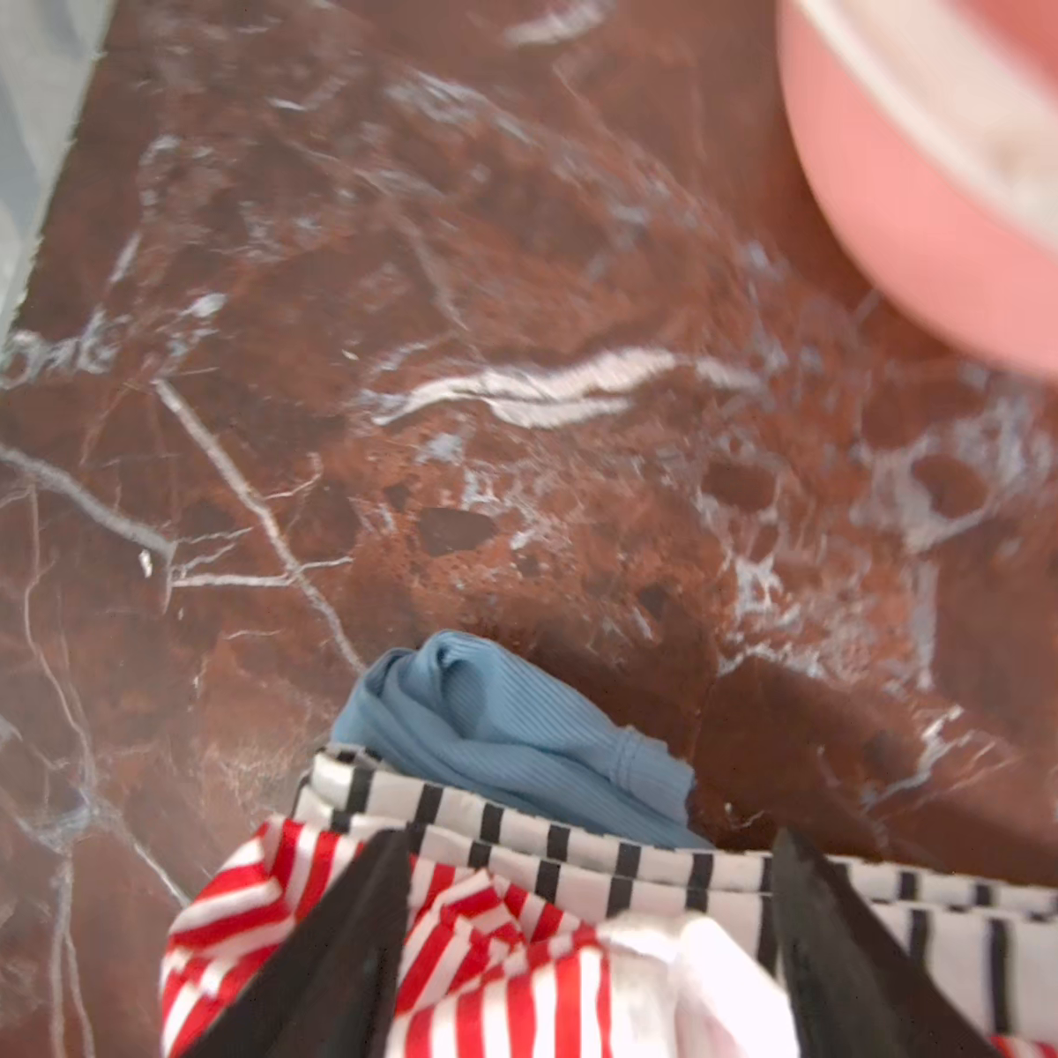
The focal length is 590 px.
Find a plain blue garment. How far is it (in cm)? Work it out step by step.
Pixel: (502, 723)
Edge pixels: (360, 678), (692, 788)
Size in pixels = √((692 - 360)² + (788 - 678)²) = 350 px
Physical size ≈ 9.8 cm
Depth = focal length · physical size / size in pixels = 590 · 9.8 / 350 = 16.5 cm
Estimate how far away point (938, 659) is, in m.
0.16
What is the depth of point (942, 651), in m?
0.16
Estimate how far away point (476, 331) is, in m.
0.19
